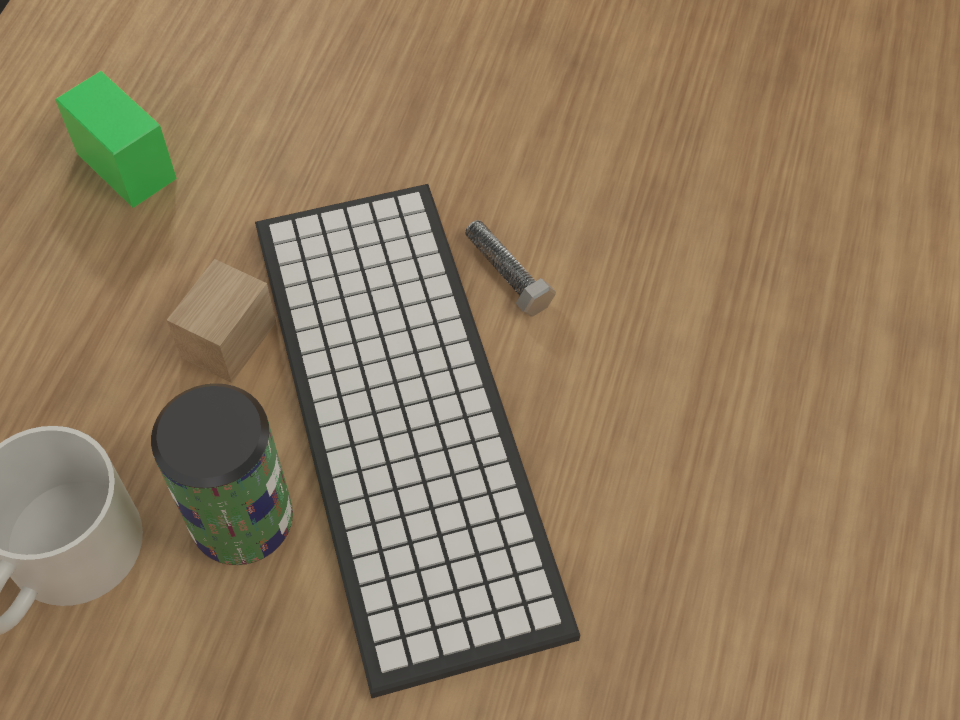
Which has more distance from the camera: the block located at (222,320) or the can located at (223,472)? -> block
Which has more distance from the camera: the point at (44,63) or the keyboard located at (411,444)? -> point at (44,63)
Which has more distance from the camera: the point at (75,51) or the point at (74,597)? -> point at (75,51)
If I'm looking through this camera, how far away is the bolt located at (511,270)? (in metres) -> 0.896
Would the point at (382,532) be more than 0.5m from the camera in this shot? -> Yes
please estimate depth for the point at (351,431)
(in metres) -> 0.833
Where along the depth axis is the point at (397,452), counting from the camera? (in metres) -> 0.825
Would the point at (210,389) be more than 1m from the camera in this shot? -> No
